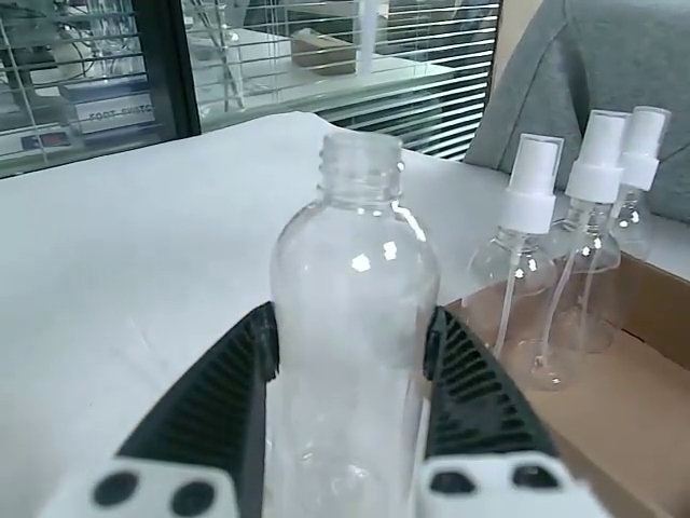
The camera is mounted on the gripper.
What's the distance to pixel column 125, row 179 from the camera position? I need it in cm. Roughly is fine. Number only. 54
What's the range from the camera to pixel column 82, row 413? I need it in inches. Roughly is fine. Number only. 11
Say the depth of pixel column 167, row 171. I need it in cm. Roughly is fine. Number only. 58
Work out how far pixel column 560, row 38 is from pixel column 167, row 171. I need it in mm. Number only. 441
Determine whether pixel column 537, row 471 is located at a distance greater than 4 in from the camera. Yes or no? no
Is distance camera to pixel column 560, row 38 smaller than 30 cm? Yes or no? no
